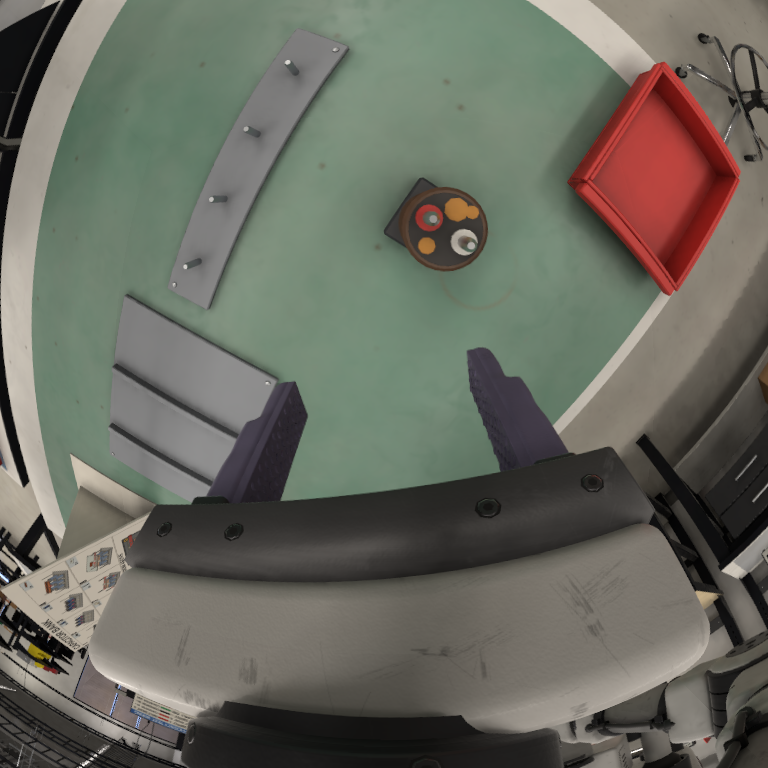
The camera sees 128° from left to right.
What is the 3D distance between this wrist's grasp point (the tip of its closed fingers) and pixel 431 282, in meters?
0.155

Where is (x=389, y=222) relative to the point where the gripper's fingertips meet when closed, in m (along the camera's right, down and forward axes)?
(0.005, -0.123, 0.089)

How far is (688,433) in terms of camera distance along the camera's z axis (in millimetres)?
1425

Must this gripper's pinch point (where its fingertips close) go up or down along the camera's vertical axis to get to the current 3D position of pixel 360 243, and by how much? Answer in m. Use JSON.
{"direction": "up", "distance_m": 0.113}

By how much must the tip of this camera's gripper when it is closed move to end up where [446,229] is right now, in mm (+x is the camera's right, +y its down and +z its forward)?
(35, -87, 25)

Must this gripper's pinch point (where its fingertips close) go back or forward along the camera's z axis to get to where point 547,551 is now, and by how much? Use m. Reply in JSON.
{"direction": "back", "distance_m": 0.106}

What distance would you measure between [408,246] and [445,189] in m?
0.039

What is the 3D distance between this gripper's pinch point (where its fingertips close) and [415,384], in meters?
0.174

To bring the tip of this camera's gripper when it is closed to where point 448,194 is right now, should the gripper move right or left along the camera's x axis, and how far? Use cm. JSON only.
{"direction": "right", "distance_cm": 3.6}

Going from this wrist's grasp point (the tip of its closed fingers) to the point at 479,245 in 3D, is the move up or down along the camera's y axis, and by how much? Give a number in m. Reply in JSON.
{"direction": "up", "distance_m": 0.080}

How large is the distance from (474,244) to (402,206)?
99mm

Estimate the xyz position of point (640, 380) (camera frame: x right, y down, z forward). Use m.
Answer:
(1.166, -0.016, 1.263)

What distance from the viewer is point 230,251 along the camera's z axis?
0.844 ft

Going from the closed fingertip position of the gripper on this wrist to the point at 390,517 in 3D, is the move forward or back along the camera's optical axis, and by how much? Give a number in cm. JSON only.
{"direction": "back", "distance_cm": 9.3}

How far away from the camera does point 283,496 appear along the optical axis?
406 millimetres

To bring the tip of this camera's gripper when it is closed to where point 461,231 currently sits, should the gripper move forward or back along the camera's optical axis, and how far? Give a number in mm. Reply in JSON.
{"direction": "forward", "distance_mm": 22}

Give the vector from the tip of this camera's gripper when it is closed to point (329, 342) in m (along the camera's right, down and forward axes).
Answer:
(-0.048, -0.037, 0.151)

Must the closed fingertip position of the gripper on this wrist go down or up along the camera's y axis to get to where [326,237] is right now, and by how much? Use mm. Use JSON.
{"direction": "up", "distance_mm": 118}

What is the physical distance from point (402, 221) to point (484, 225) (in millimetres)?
47

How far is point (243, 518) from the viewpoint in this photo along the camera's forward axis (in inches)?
2.56
